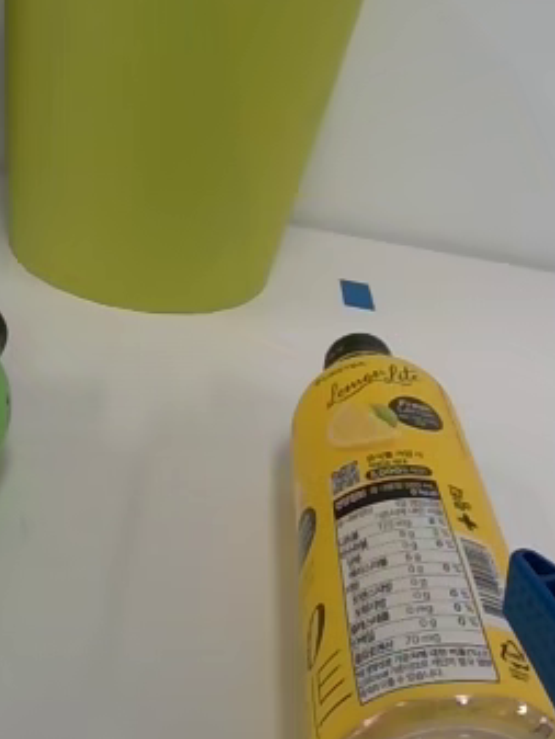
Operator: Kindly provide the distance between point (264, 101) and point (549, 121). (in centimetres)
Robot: 26.6cm or so.
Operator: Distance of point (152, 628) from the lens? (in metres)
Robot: Around 0.271m.
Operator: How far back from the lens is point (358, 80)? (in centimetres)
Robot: It's roughly 56.7cm from the lens.
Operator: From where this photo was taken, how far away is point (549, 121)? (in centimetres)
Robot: I'd say 58.9cm.
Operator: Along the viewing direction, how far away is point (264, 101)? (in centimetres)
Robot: Estimated at 40.4cm.
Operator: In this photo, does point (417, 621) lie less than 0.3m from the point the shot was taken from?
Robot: Yes
